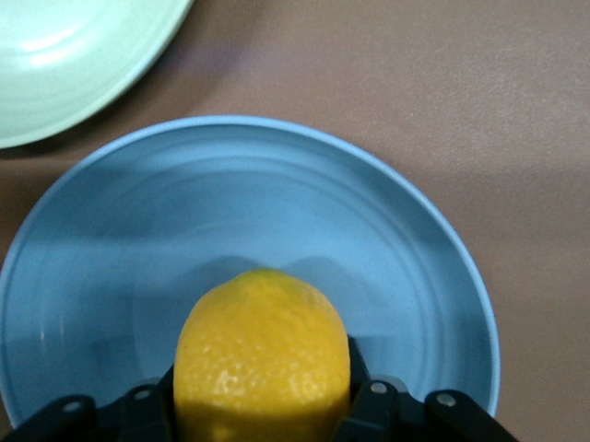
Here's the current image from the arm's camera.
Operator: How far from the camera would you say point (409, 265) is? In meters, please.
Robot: 0.144
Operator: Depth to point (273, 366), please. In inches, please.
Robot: 4.0
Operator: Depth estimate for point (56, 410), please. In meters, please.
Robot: 0.102
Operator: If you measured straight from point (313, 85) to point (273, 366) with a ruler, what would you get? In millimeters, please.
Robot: 102
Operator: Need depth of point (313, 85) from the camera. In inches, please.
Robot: 5.4
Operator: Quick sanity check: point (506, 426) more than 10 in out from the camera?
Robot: no
